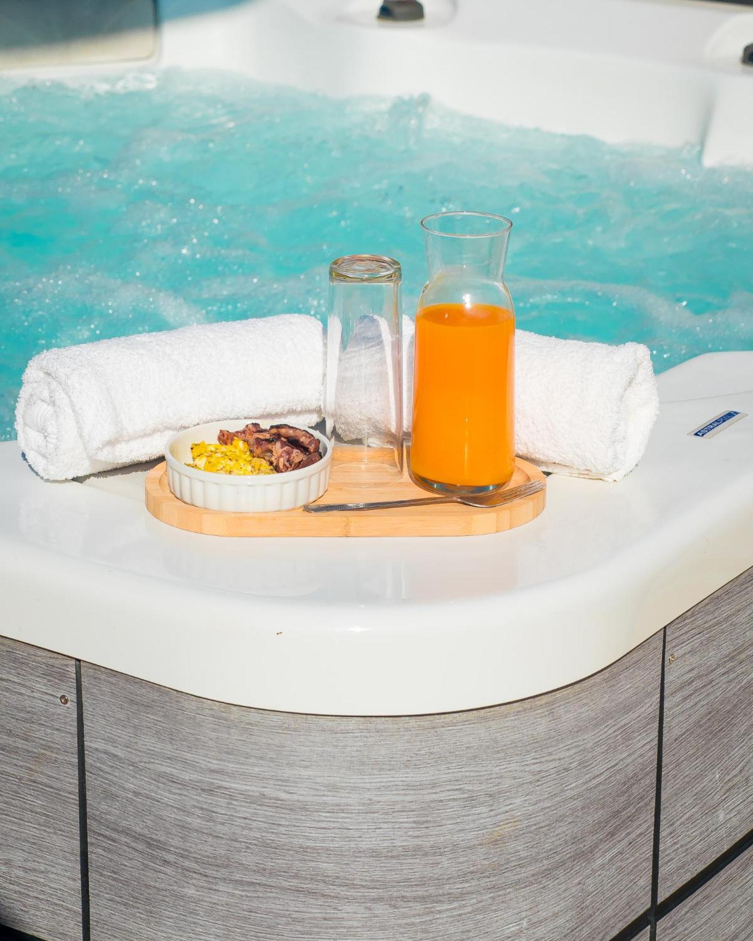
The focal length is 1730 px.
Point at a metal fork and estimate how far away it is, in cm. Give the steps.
Pixel: (429, 500)
Edge pixels: (303, 508), (542, 489)
Span in the image = sqrt((542 - 303)**2 + (508 - 489)**2) = 240 px
Physical span ~ 19.2 cm
Distance from the camera = focal length * physical span / span in the image = 1730 * 19.2 / 240 = 138.4 cm
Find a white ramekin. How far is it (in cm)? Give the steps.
Pixel: (242, 485)
Edge pixels: (168, 466), (324, 487)
Span in the image = sqrt((324 - 168)**2 + (487 - 466)**2) = 157 px
Physical span ~ 12.4 cm
Distance from the camera = focal length * physical span / span in the image = 1730 * 12.4 / 157 = 136.6 cm
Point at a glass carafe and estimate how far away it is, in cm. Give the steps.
Pixel: (464, 356)
Edge pixels: (461, 492), (467, 212)
Span in the image = sqrt((467 - 461)**2 + (492 - 212)**2) = 280 px
Physical span ~ 22.4 cm
Distance from the camera = focal length * physical span / span in the image = 1730 * 22.4 / 280 = 138.4 cm
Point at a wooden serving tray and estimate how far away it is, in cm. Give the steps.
Pixel: (349, 521)
Edge pixels: (148, 510), (541, 510)
Span in the image = 541 - 148 = 393 px
Physical span ~ 30.9 cm
Distance from the camera = focal length * physical span / span in the image = 1730 * 30.9 / 393 = 136.0 cm
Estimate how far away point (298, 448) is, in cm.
138.8
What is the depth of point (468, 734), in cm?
128.3
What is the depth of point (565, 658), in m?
1.282
